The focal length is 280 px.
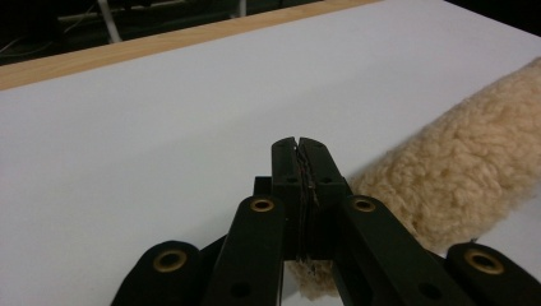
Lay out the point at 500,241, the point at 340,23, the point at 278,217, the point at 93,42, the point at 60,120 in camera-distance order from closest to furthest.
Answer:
the point at 278,217
the point at 500,241
the point at 60,120
the point at 340,23
the point at 93,42

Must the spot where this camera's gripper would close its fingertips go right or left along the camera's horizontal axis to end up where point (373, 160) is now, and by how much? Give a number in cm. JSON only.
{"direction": "right", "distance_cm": 7.5}

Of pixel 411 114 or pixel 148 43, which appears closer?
pixel 411 114

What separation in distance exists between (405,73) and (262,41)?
0.18 m

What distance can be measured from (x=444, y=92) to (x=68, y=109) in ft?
1.24

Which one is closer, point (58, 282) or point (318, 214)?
point (318, 214)

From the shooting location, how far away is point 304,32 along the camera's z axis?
383 millimetres

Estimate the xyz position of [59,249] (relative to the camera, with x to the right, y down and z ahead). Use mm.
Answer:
(-126, 57, 164)

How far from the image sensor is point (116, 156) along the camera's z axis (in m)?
0.21

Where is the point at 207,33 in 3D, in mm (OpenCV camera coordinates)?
(-86, -162, 375)

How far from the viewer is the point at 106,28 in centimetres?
144.0

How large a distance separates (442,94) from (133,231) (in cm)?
32.0

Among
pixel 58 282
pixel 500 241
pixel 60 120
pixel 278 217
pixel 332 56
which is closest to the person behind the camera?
pixel 278 217

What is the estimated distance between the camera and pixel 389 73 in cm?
32.2

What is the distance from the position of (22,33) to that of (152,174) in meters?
1.55

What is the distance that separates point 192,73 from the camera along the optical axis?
29.8cm

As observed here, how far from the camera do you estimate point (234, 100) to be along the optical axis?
270mm

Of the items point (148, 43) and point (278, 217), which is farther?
point (148, 43)

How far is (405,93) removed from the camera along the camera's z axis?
0.970 feet

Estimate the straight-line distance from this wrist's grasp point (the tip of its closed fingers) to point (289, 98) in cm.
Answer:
17.6

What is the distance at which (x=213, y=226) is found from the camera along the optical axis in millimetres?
180

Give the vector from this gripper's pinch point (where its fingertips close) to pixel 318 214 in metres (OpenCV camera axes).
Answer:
(0.004, 0.016, -0.031)

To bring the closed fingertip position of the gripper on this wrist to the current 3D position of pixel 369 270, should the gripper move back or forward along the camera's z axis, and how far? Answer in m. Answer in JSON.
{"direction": "back", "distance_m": 0.053}

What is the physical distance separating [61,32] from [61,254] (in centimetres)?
154.1

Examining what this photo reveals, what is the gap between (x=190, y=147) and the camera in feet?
0.74

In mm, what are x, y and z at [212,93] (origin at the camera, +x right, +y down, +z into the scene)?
(-58, -59, 276)

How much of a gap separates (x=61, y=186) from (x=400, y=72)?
13.76 inches
